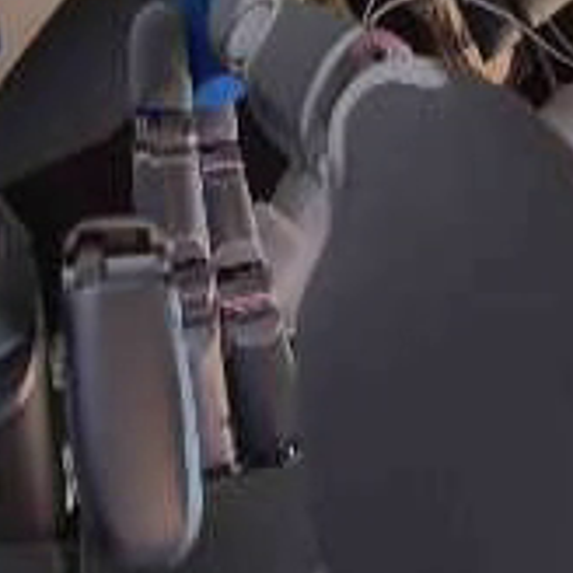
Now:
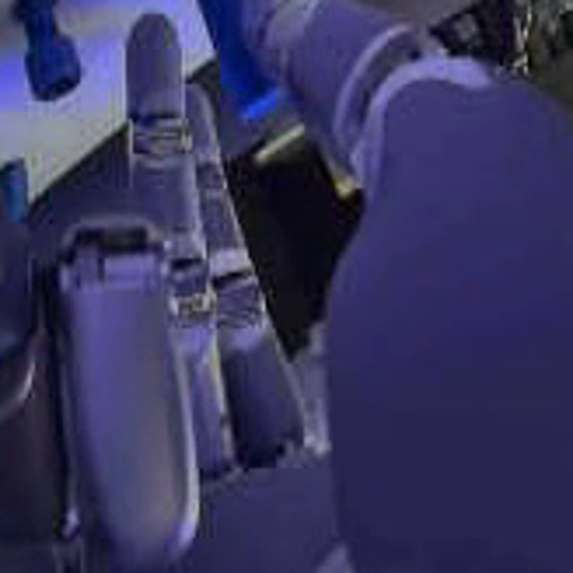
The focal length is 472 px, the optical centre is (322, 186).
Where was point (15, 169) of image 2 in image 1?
out of view
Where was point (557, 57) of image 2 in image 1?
out of view
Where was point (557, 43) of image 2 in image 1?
out of view
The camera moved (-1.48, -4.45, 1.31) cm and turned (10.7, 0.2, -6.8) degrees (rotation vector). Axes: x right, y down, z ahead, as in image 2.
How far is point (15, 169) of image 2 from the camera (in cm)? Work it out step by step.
In image 1: out of view, so can't triangulate
Depth by eye: about 17.1 cm
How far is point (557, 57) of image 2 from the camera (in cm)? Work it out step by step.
In image 1: out of view, so can't triangulate
Depth by eye: about 137.3 cm
